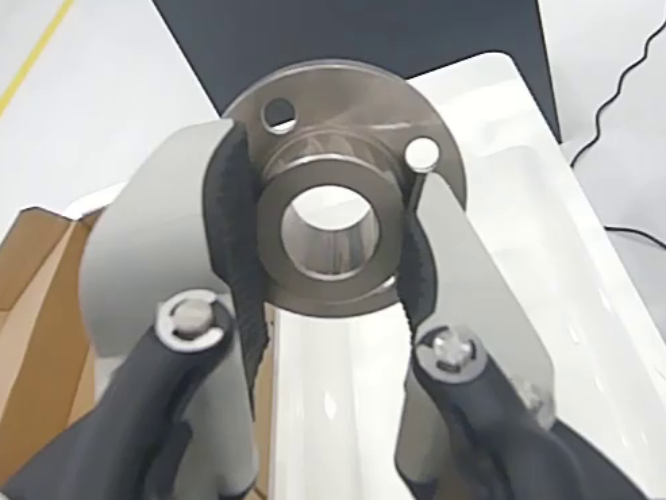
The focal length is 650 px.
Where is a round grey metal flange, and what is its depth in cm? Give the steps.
Pixel: (334, 126)
Edge pixels: (328, 60), (383, 307)
Span in the image = √((383 − 328)² + (307 − 60)²) = 253 px
Physical span ≈ 5.2 cm
Depth = focal length × physical span ÷ span in the image = 650 × 5.2 ÷ 253 = 13.4 cm
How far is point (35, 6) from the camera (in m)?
4.04
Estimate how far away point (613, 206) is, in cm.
140.0
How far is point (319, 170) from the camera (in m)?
0.13
